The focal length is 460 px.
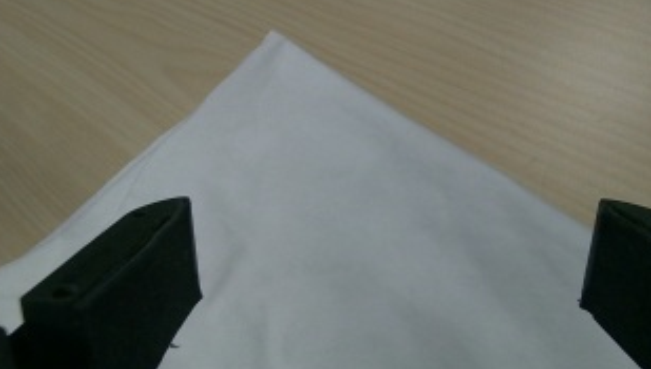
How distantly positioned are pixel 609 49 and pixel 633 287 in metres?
0.227

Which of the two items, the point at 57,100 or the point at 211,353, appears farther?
the point at 57,100

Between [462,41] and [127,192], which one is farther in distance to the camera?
[462,41]

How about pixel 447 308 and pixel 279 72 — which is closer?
pixel 447 308

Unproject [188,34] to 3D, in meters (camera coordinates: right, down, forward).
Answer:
(-0.087, -0.095, 0.295)

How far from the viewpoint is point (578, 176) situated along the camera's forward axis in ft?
0.675

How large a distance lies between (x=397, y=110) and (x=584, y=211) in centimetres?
10.1

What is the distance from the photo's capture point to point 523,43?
26.4cm

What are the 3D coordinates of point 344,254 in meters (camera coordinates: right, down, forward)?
(0.008, 0.028, 0.187)

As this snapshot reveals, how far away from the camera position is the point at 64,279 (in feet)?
0.222

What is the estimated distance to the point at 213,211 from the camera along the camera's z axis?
20.8cm

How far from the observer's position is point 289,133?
0.230 m

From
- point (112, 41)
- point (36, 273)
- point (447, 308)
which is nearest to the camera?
point (447, 308)

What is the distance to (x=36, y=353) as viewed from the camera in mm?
64

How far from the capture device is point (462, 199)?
19.3 cm

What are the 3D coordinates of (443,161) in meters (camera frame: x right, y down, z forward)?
(0.054, -0.011, 0.206)

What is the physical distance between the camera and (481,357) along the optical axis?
0.510 feet

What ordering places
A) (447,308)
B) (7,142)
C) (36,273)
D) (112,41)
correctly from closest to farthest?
(447,308), (36,273), (7,142), (112,41)

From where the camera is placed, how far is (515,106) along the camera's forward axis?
0.769ft

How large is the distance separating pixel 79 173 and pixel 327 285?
14.2 cm

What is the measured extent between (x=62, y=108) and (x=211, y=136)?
97mm

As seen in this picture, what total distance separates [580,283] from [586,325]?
0.65 inches
